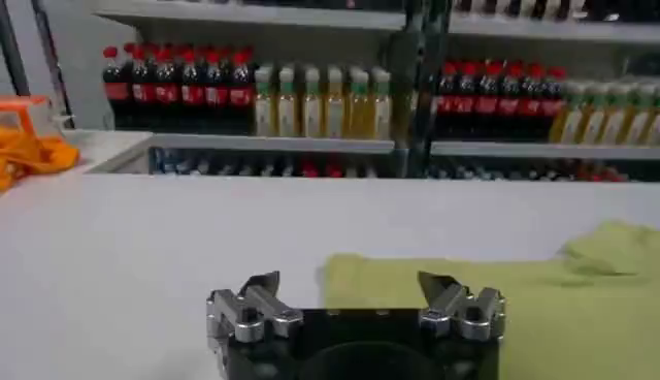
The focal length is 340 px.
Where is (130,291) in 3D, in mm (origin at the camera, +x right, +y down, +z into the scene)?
(-175, 85, 295)

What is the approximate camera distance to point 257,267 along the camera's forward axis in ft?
1.106

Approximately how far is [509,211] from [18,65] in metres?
1.982

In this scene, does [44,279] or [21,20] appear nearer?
[44,279]

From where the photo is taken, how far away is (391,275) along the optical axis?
33.7cm

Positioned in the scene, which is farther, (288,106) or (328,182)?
(288,106)

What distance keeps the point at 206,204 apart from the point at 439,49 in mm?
755

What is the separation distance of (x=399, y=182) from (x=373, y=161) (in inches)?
28.25

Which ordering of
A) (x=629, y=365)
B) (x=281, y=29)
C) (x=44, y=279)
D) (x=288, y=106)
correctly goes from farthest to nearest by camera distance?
(x=281, y=29)
(x=288, y=106)
(x=44, y=279)
(x=629, y=365)

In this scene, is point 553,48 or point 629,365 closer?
point 629,365

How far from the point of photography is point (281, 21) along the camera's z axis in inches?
36.82

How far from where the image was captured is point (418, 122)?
96.8cm

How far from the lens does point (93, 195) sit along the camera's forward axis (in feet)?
1.528

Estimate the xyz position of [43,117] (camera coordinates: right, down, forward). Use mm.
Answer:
(-536, -144, 630)

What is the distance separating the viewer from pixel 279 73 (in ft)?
3.505

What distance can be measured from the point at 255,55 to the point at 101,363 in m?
1.177

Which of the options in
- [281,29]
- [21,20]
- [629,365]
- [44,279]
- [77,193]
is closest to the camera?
[629,365]

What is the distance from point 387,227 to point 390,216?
31 millimetres

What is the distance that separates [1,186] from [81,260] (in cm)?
26.3

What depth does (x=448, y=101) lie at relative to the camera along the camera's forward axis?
1058 millimetres

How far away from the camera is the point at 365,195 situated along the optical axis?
0.510 meters

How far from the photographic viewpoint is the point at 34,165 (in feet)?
1.719

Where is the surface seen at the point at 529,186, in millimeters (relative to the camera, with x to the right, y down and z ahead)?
(341, -14, 581)
